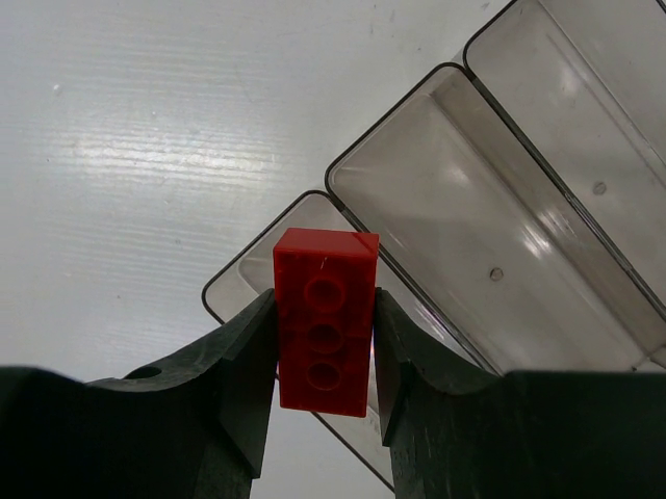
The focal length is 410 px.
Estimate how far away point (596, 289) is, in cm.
25.1
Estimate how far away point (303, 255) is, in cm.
13.0
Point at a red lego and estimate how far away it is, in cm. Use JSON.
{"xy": [325, 267], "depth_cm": 13.1}
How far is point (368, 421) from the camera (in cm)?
26.5
